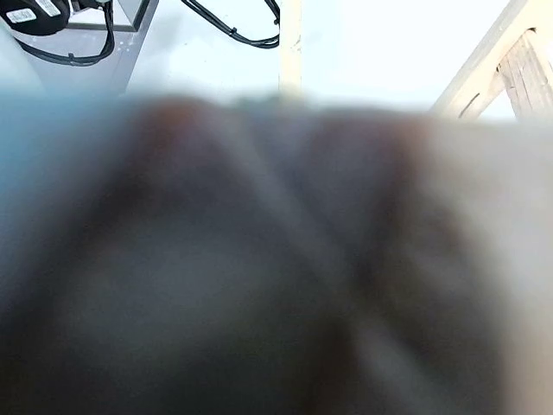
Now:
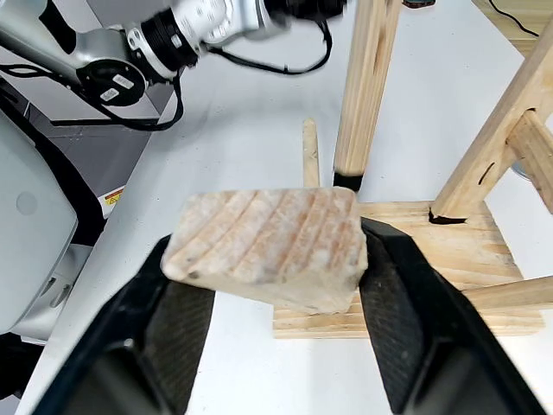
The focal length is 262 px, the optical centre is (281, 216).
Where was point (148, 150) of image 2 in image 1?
[141, 52]
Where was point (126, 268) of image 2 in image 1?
hidden
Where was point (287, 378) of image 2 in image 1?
hidden
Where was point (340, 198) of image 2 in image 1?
moved
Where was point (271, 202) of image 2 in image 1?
moved
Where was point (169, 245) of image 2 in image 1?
moved
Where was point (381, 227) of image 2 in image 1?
on the gripper
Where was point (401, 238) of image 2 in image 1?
on the gripper
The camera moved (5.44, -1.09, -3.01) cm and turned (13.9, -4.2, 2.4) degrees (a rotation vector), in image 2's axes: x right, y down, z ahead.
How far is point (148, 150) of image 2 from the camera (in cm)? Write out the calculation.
Match in image 1: (141, 52)
Lens distortion: small
With the camera's turn undone = (141, 52) rotated by (-13.9, 4.2, -2.4) degrees = (173, 138)
Shift in x = 173 - 148 = 25 px
Pixels from centre = 173 - 281 = -108 px
Depth = (focal length · move right - pixels from centre · move ahead) / shift = (262 · 5.44 - (-108) · (-3.01)) / 25 = (1425.28 - 325.08) / 25 = 1100.2 / 25 = 44.0 cm
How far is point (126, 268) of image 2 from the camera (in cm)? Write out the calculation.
Match in image 1: hidden, so can't triangulate
Estimated depth ≈ 31.5 cm
